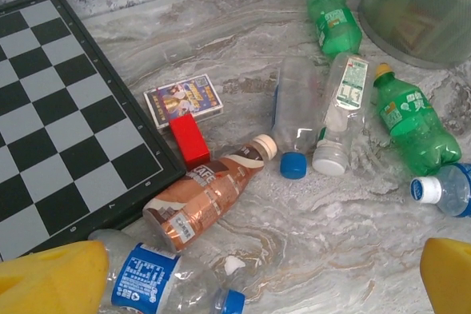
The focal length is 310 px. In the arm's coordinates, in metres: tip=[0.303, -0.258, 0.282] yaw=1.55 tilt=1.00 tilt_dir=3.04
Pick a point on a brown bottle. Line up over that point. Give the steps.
Brown bottle: at (202, 200)
Going straight down, the gripper lands at: (235, 306)
Error right in the picture ~ -0.036 m
Error up in the picture ~ 0.091 m
Picture right, in the arm's axes = (cos(yaw), sin(yaw)) = (cos(1.55), sin(1.55)) = (0.021, 1.000)
Picture up, in the arm's axes = (-sin(yaw), cos(yaw)) = (-1.000, 0.021)
Move = error right * picture right + error up * picture up = -0.036 * (0.021, 1.000) + 0.091 * (-1.000, 0.021) = (-0.092, -0.034) m
Goal = tip + move = (0.303, -0.258) + (-0.092, -0.034) = (0.211, -0.292) m
Distance to move = sqrt((-0.092)**2 + (-0.034)**2) = 0.098 m
Lined up already (within 0.02 m)? 0.098 >= 0.02, so no
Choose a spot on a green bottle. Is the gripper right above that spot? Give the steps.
Green bottle: at (334, 21)
Going straight down, the gripper lands at: (235, 306)
Error right in the picture ~ 0.128 m
Error up in the picture ~ 0.363 m
Picture right, in the arm's axes = (cos(yaw), sin(yaw)) = (cos(1.55), sin(1.55)) = (0.021, 1.000)
Picture up, in the arm's axes = (-sin(yaw), cos(yaw)) = (-1.000, 0.021)
Move = error right * picture right + error up * picture up = 0.128 * (0.021, 1.000) + 0.363 * (-1.000, 0.021) = (-0.360, 0.136) m
Goal = tip + move = (0.303, -0.258) + (-0.360, 0.136) = (-0.057, -0.122) m
Distance to move = sqrt((-0.360)**2 + 0.136**2) = 0.385 m
Lined up (within 0.02 m)? 0.385 >= 0.02, so no
